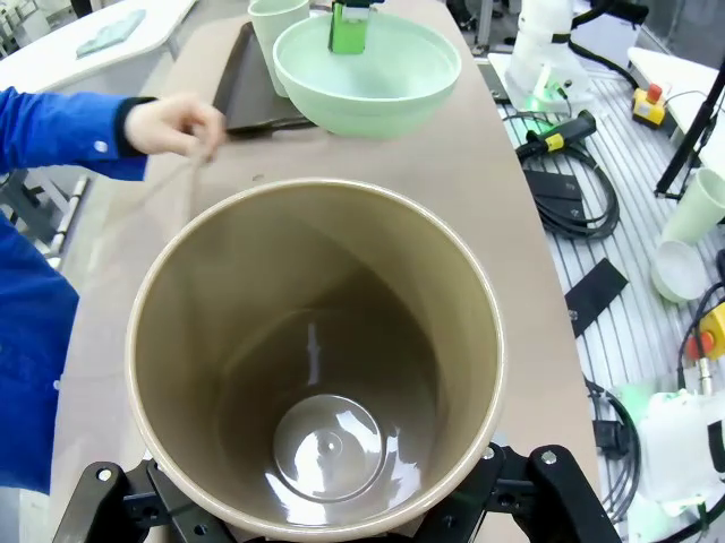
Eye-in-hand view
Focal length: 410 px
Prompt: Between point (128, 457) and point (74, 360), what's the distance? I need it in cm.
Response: 15.0cm

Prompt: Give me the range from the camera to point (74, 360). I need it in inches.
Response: 16.5in

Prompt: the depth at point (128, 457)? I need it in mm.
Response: 362mm

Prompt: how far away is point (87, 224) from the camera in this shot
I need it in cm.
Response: 166.6cm

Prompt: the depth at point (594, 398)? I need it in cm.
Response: 47.8cm

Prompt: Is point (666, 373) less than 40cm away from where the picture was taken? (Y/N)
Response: N

